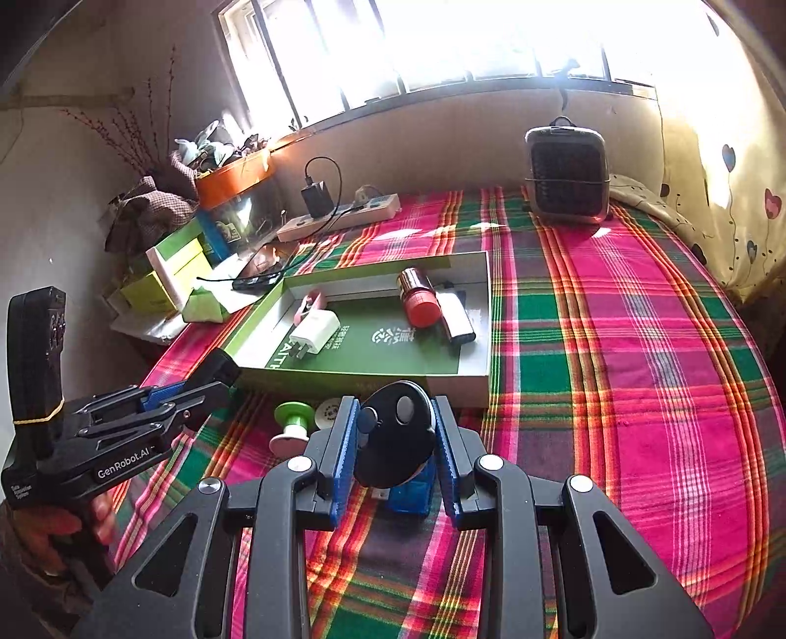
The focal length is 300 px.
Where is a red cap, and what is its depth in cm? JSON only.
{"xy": [421, 307], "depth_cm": 24.8}
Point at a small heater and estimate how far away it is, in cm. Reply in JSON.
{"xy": [566, 158], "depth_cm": 28.8}
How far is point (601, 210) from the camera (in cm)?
30.3
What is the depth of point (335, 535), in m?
0.148
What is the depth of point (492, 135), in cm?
47.1
